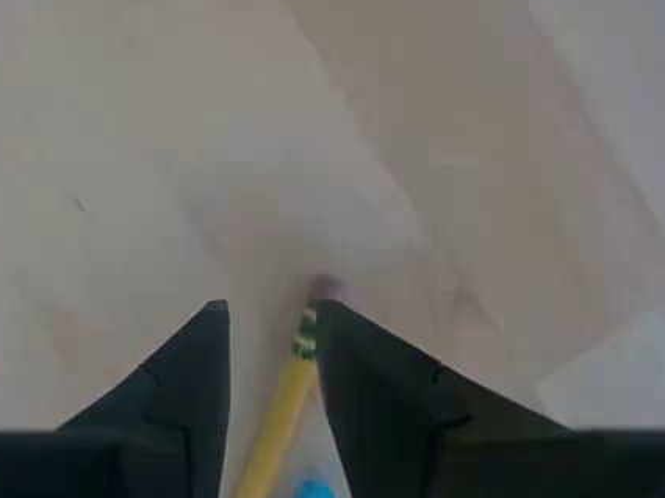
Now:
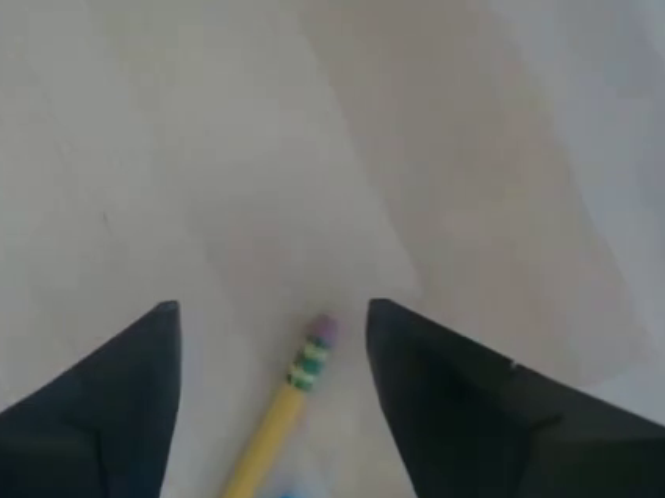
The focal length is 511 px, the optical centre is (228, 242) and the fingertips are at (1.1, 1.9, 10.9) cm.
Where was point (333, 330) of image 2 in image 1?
[337, 291]
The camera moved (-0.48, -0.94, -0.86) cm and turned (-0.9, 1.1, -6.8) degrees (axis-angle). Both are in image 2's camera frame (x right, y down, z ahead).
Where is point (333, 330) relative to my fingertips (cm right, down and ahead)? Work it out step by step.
In image 1: (337, 291)
Lens distortion: small
Corrected for the turn = (337, 291) rotated by (0.9, -1.1, 6.8) degrees = (321, 295)
Shift in y = 295 - 330 = -35 px
Pixels from centre = 295 - 242 = 53 px
Depth = (focal length * move down - pixels from centre * move ahead) / shift = (511 * (-0.94) - 53 * (-0.86)) / (-35) = (-480.34 - (-45.58)) / (-35) = -434.76 / (-35) = 12.4 cm
Right of the camera = (x - centre x) * depth / focal length = (333 - 228) * 12.4 / 511 = 2.5 cm
Down from the camera = (y - centre y) * depth / focal length = (330 - 242) * 12.4 / 511 = 2.1 cm
Offset = (right, down, depth) - fingertips = (2.5, 2.1, 12.4) - (1.1, 1.9, 10.9) = (1.4, 0.2, 1.5) cm
Would closing now pinch that exact spot? maybe
